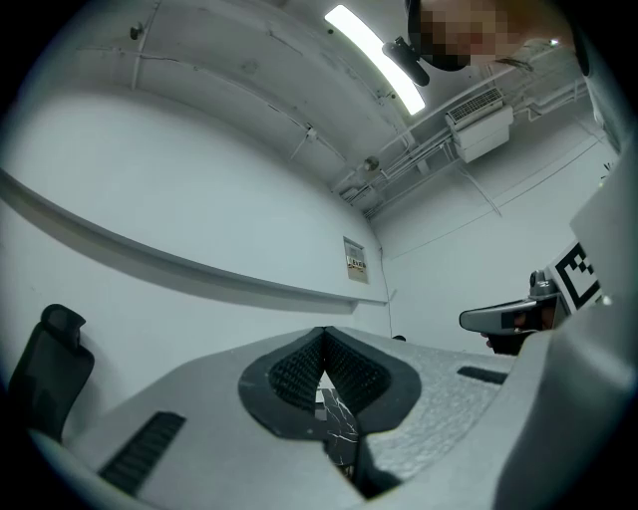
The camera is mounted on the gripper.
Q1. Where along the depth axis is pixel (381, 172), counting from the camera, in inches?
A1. 76.9 inches

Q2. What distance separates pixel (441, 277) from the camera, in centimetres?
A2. 163.8 centimetres

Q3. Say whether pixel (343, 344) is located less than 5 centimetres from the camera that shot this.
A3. no

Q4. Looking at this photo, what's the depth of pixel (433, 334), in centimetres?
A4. 146.9 centimetres

